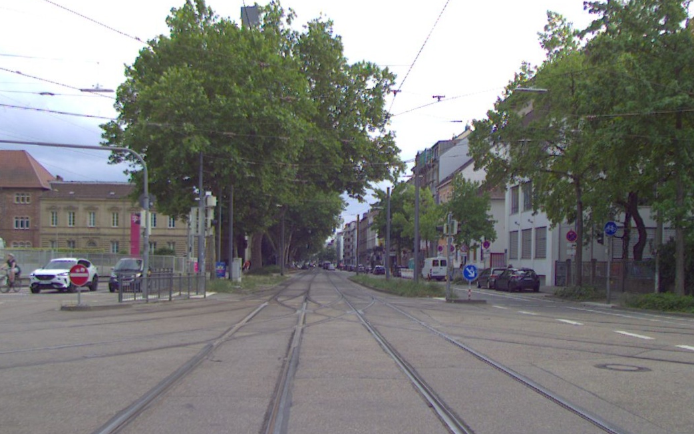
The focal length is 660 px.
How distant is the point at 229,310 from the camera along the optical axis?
1851cm

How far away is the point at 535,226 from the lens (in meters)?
51.8

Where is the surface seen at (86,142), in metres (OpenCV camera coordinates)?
(-9.60, -2.60, 24.16)

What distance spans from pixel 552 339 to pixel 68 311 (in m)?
12.0

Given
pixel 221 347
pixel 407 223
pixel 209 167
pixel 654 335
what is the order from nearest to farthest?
pixel 221 347, pixel 654 335, pixel 209 167, pixel 407 223

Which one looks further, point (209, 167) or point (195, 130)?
point (209, 167)

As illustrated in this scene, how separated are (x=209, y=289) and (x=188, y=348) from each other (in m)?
18.1

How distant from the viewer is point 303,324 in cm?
1511

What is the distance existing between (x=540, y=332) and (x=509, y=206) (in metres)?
45.6

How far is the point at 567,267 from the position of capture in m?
46.2

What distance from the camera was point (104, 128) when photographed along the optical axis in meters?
36.1

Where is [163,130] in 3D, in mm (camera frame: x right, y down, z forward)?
(-8838, -3988, 31721)

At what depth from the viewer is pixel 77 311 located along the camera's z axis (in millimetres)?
17044

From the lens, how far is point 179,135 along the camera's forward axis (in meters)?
32.3

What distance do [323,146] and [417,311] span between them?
34034mm

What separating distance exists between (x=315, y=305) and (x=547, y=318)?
7666mm

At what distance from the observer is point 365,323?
15493mm

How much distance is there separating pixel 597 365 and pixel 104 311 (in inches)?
505

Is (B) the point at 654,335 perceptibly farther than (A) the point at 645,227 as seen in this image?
No

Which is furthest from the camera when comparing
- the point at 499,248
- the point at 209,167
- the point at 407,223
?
the point at 407,223

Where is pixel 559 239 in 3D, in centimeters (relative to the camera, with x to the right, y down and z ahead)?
(1510, 161, 4789)

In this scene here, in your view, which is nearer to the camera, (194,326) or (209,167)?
(194,326)

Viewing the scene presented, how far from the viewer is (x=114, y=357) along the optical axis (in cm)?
955
